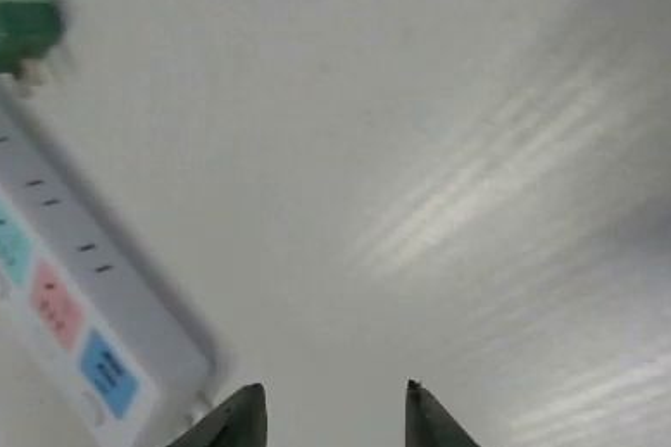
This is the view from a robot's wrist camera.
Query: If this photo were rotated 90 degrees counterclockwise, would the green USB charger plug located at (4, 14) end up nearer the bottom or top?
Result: Bottom
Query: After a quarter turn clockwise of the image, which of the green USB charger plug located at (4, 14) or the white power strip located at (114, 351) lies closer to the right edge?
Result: The green USB charger plug
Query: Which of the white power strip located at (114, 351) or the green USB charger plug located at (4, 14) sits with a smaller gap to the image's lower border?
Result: The white power strip
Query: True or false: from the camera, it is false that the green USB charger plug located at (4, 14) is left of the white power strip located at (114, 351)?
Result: False
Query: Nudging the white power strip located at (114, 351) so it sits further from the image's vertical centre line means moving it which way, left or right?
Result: Left
